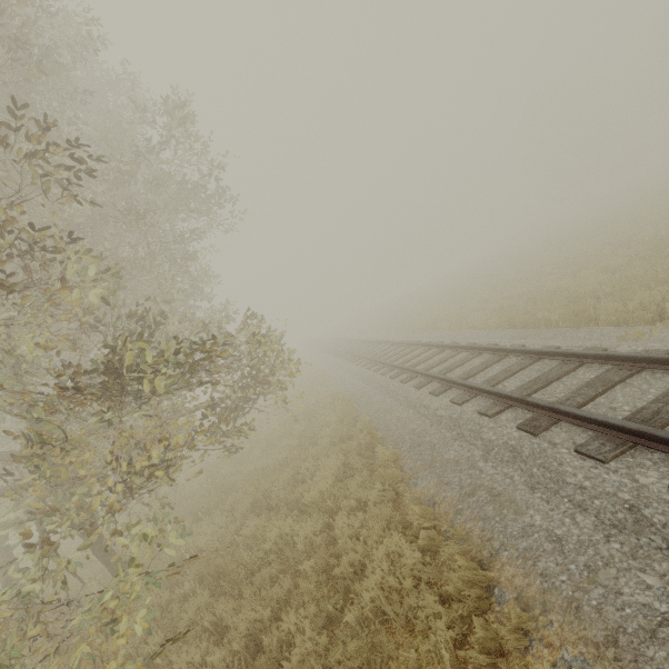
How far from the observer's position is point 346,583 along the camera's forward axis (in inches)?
189

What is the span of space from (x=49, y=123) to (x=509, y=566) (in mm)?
6615

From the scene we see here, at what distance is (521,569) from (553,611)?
473 mm

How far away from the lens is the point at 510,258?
2973cm

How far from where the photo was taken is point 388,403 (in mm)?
9849

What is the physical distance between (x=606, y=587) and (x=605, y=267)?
43.8 feet

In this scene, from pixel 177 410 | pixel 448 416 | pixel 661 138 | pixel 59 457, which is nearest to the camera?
pixel 59 457

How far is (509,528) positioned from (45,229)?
6.03m

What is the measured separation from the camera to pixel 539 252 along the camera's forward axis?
2457 centimetres

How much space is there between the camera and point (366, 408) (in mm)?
10547

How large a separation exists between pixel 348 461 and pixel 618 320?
7.09 m

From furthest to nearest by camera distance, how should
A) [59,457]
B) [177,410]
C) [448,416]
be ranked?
[448,416] > [177,410] > [59,457]

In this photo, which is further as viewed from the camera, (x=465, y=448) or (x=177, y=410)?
(x=465, y=448)

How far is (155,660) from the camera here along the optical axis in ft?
16.0

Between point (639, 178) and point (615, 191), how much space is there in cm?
616

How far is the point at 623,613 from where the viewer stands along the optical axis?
8.75ft

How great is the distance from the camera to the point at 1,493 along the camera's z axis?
647cm

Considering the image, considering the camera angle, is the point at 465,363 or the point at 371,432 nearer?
the point at 371,432

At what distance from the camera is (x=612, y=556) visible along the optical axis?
3.11 metres

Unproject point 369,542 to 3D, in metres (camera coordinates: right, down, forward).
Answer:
(0.50, 3.02, 5.08)

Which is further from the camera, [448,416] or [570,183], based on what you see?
[570,183]

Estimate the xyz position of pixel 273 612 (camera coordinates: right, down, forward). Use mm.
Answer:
(-838, 3859, 4829)
